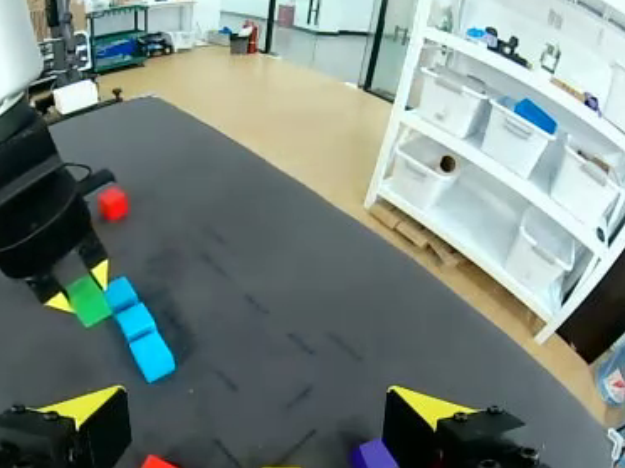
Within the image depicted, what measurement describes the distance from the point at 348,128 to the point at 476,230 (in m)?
1.319

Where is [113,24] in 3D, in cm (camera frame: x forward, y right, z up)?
(279.5, -195.2, 226.6)

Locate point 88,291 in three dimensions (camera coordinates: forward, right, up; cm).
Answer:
(26.0, -19.3, -4.6)

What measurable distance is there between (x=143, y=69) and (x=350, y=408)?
11.955 ft

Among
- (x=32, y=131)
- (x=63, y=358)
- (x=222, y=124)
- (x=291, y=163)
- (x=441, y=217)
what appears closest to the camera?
(x=32, y=131)

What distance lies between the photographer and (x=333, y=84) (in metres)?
3.247

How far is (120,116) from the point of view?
2.199ft

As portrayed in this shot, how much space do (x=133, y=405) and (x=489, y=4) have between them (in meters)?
1.955

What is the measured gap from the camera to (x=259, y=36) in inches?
141.67

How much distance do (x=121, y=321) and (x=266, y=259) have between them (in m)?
0.191

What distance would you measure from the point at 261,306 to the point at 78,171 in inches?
15.98

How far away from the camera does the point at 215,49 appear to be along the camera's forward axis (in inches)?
146.66

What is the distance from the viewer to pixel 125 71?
2.909m

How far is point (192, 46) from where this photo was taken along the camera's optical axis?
3441mm

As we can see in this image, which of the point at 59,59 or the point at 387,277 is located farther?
the point at 59,59

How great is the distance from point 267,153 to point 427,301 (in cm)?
176.3

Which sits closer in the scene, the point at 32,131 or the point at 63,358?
the point at 32,131

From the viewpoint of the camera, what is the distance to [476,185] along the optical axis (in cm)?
180.7

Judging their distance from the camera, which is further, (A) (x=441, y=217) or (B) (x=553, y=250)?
(A) (x=441, y=217)

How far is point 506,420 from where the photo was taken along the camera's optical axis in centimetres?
7.2

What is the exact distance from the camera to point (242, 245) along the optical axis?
0.439 m

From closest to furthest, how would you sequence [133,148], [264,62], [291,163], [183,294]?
[183,294], [133,148], [291,163], [264,62]

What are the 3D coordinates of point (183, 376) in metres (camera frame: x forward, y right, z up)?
(0.295, -0.117, -0.132)
